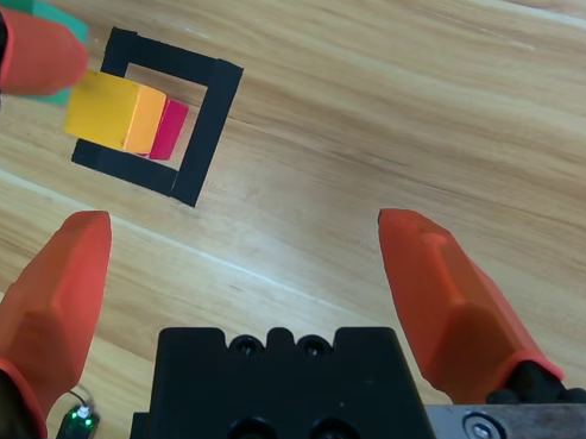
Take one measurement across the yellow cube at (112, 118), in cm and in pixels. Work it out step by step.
Actual size: about 3.8 cm
Edges: (104, 146), (124, 78)
Apparent size = sqrt((124 - 104)^2 + (146 - 78)^2) = 71 px
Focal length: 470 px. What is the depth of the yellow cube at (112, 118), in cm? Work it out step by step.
Distance from the camera = focal length * actual size / apparent size = 470 * 3.8 / 71 = 25.2 cm
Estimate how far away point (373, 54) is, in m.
0.302
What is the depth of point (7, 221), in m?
0.363
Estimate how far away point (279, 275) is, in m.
0.322
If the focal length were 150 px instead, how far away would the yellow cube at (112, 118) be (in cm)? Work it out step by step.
Distance from the camera = focal length * actual size / apparent size = 150 * 3.8 / 71 = 8.0 cm
